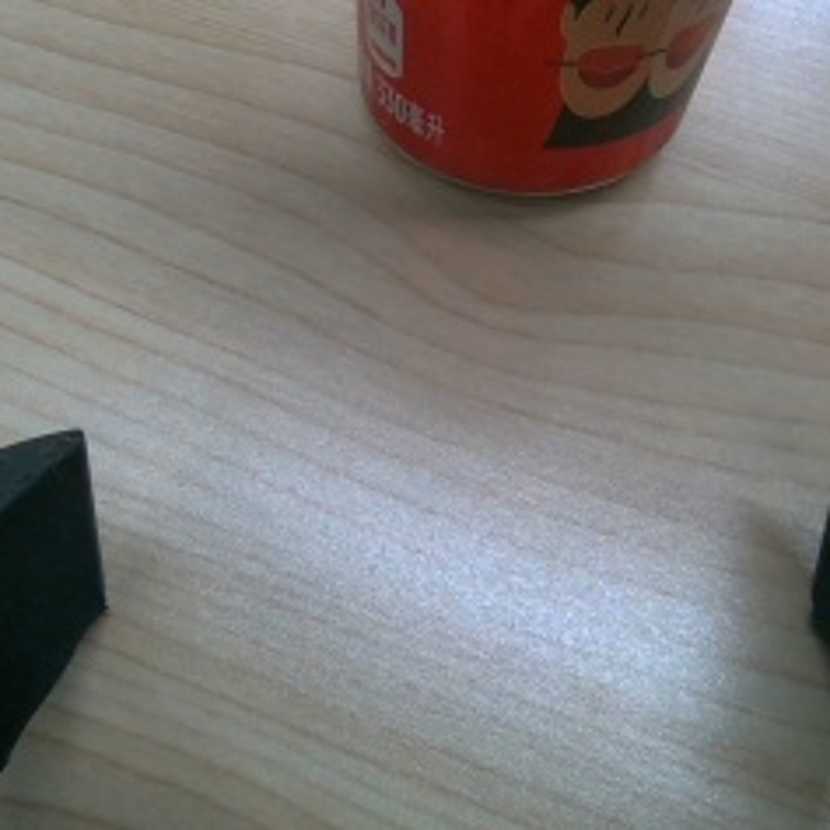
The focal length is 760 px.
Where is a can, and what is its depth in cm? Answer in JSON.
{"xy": [530, 89], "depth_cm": 10.6}
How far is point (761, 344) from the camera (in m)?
0.115
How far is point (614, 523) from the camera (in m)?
0.103
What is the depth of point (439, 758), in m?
0.090
